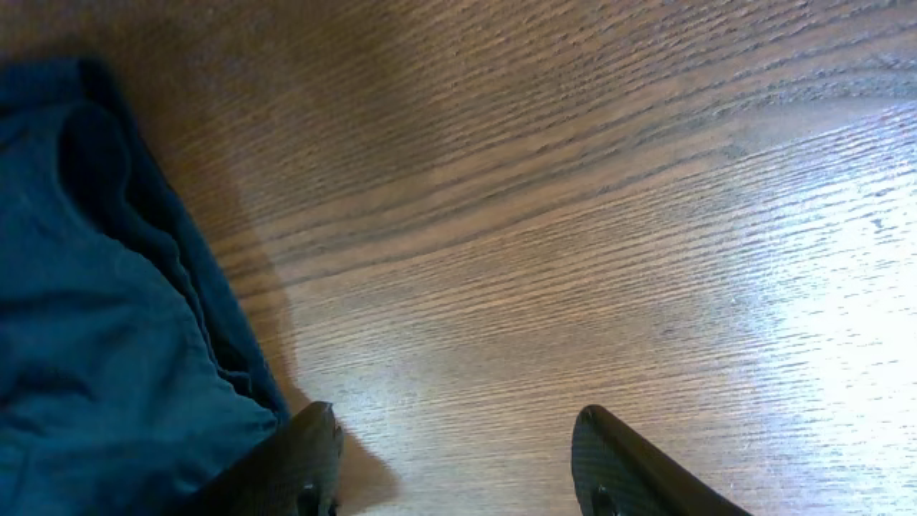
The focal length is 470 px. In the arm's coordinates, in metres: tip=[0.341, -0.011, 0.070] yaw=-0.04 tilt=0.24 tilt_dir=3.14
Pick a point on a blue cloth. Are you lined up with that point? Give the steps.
Blue cloth: pixel (141, 400)
Going straight down, the gripper lands at: (508, 262)
Error right in the picture ≈ -0.178 m
Error up in the picture ≈ -0.094 m
Picture right, in the arm's axes = (cos(yaw), sin(yaw)) = (cos(-0.04), sin(-0.04)) = (0.999, -0.040)
Picture up, in the arm's axes = (-sin(yaw), cos(yaw)) = (0.040, 0.999)
Move = error right × picture right + error up × picture up = -0.178 × (0.999, -0.040) + (-0.094) × (0.040, 0.999) = (-0.182, -0.087) m
Target = tip + move = (0.341, -0.011) + (-0.182, -0.087) = (0.159, -0.098) m
Distance to move = √((-0.182)² + (-0.087)²) = 0.202 m
Lined up (within 0.02 m)? 0.202 ≥ 0.02, so no
